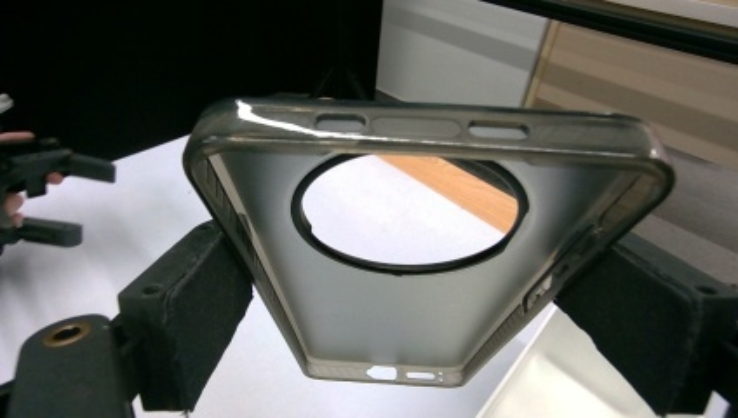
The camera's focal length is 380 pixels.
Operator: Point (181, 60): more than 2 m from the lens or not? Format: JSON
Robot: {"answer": false}
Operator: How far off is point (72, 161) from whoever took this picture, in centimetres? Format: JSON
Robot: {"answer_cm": 38.3}
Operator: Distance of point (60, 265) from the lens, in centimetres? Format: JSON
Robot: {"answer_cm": 41.0}
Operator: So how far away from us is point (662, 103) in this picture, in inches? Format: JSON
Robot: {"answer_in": 45.8}
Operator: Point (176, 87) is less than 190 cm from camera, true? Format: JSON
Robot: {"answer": true}
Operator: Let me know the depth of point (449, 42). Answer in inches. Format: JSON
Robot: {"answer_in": 61.6}
